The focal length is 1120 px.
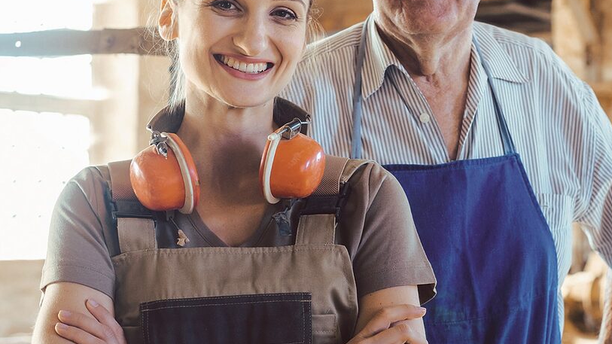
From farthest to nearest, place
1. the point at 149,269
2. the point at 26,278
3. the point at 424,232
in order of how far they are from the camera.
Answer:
the point at 26,278, the point at 424,232, the point at 149,269

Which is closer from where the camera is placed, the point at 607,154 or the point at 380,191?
the point at 380,191

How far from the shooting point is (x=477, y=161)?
203 centimetres

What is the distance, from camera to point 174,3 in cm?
169

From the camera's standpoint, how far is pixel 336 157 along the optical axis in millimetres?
1659

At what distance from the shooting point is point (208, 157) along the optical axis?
1650 mm

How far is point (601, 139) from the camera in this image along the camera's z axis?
226 cm

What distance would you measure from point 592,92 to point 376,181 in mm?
910

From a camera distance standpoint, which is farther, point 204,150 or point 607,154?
point 607,154

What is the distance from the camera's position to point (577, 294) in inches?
233

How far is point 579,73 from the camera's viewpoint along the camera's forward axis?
777 cm

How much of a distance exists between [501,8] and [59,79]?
3538 mm

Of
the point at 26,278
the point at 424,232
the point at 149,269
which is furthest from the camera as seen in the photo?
the point at 26,278

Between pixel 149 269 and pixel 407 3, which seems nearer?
pixel 149 269

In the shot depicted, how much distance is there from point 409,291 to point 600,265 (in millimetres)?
4866

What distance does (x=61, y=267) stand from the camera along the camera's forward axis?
1513 millimetres

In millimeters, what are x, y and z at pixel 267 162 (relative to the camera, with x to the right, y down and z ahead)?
(-52, -12, 1525)

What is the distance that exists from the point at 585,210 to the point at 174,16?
105cm

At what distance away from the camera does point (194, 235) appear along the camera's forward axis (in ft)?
5.17

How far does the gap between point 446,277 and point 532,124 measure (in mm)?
432

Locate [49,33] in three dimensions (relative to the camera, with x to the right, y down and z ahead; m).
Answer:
(-0.57, -0.31, 2.55)

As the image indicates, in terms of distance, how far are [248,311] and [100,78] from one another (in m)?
7.62

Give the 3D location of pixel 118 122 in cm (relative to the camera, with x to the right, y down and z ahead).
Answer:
(-145, -39, 881)
